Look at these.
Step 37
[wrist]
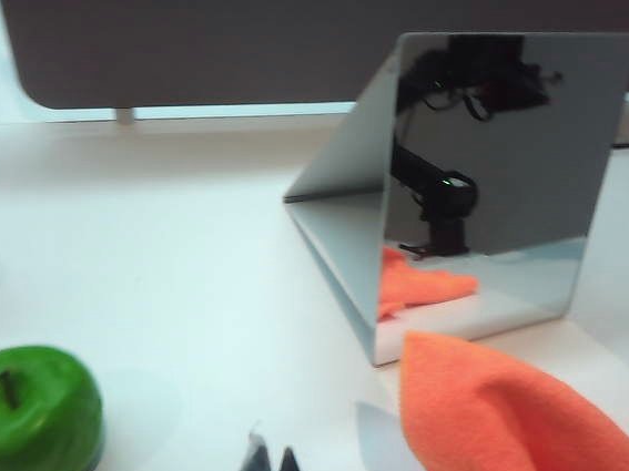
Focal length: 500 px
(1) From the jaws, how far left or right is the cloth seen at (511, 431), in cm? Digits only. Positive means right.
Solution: +10.3
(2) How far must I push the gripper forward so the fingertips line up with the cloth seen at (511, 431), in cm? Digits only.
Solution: 11.6
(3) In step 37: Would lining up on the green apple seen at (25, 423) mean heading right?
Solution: No
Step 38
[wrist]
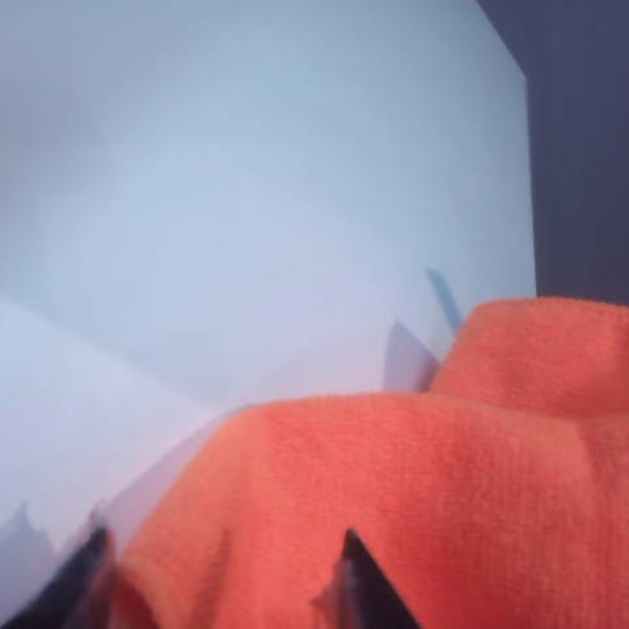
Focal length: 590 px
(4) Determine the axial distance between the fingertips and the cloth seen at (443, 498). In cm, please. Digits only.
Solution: 4.8
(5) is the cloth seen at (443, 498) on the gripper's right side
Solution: Yes
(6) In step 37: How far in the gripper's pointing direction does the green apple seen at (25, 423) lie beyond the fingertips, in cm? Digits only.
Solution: 11.6
